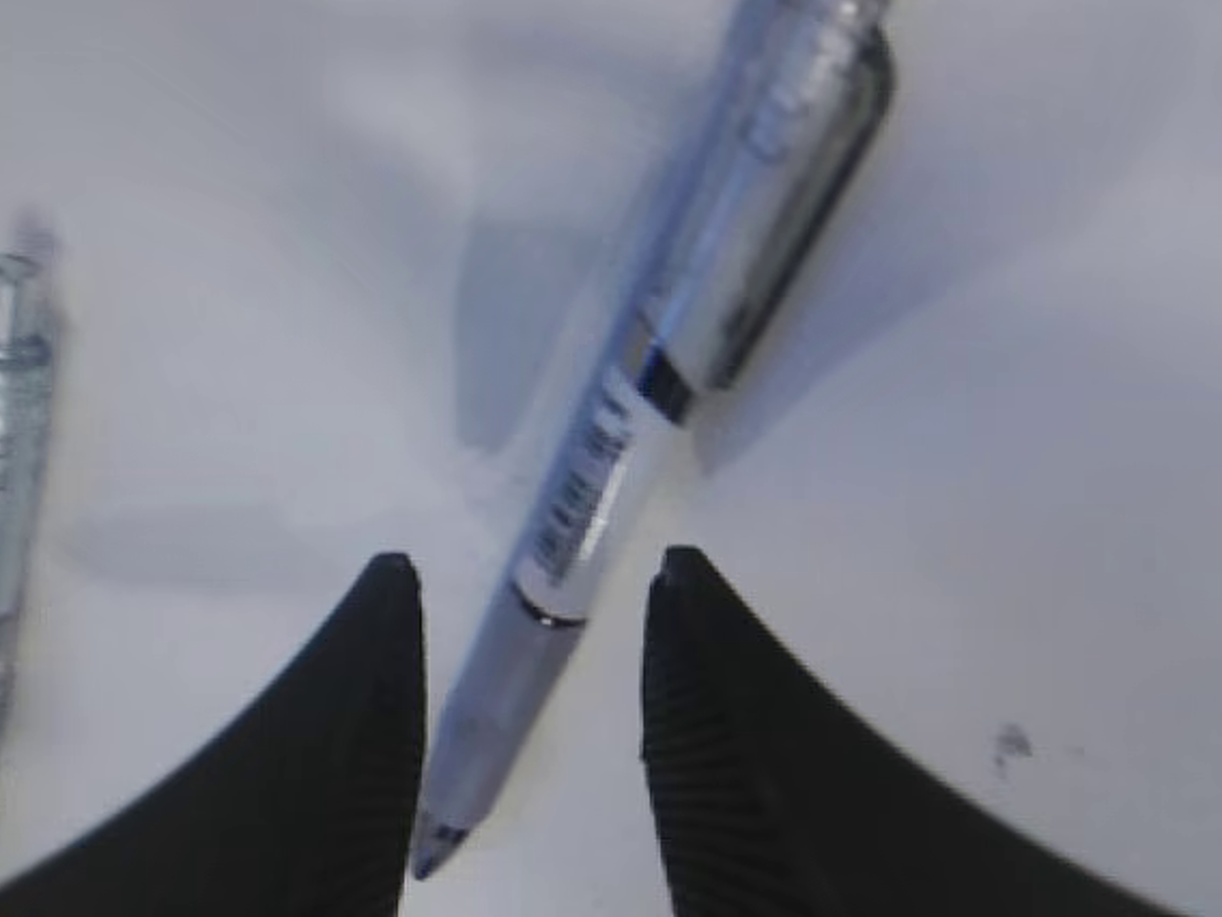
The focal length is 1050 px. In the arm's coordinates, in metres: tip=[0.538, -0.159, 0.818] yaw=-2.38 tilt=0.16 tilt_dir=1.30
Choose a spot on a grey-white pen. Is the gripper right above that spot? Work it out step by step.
Grey-white pen: at (588, 509)
Where the gripper would land: (540, 510)
Offset right in the image ≈ 0.006 m
Offset up in the image ≈ 0.002 m
Image right, in the arm's axes = (cos(yaw), sin(yaw)) = (cos(-2.38), sin(-2.38)) = (-0.724, -0.690)
Image up, in the arm's axes = (-sin(yaw), cos(yaw)) = (0.690, -0.724)
Move = offset right × image right + offset up × image up = 0.006 × (-0.724, -0.690) + 0.002 × (0.690, -0.724) = (-0.003, -0.006) m
Goal = tip + move = (0.538, -0.159) + (-0.003, -0.006) = (0.535, -0.165) m
Distance to move = √((-0.003)² + (-0.006)²) = 0.007 m
Lined up (within 0.02 m)? 0.007 < 0.02, so yes
